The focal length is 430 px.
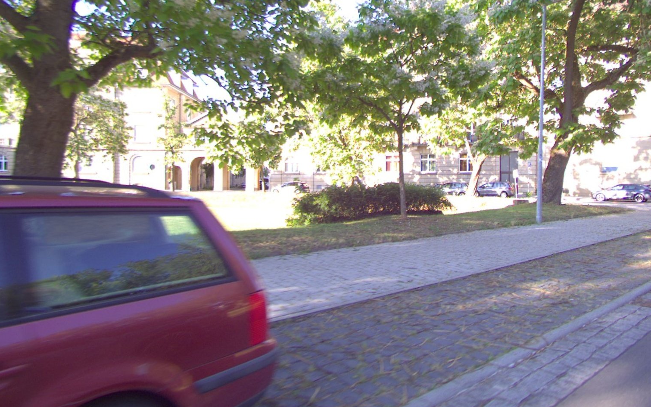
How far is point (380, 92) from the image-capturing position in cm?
1158

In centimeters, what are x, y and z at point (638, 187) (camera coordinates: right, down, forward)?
(2486, -122, 3317)

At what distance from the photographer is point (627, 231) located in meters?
11.8

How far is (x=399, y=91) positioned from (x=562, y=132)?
1104 cm

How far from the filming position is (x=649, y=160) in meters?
36.8

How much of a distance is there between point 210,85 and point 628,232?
1149cm

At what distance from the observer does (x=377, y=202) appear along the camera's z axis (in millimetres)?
13656

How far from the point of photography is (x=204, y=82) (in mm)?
9129

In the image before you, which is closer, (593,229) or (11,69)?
(11,69)

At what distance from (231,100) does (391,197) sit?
21.0ft

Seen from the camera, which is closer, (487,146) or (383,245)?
(383,245)

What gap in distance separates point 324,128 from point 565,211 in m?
20.0

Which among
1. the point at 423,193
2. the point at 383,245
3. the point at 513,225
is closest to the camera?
the point at 383,245

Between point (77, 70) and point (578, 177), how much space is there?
147ft

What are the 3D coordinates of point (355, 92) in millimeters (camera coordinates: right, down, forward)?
(830, -2896, 11430)

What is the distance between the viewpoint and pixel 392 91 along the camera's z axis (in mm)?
10854

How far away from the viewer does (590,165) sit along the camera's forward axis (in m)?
40.0

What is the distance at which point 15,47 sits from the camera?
5635mm

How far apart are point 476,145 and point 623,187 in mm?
23783

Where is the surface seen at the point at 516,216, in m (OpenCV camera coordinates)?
(6.31, 0.40, 13.94)

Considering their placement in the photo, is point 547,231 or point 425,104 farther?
point 547,231

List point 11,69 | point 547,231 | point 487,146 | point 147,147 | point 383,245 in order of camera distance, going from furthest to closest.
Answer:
point 147,147, point 487,146, point 547,231, point 383,245, point 11,69

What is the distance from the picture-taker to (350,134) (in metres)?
31.9
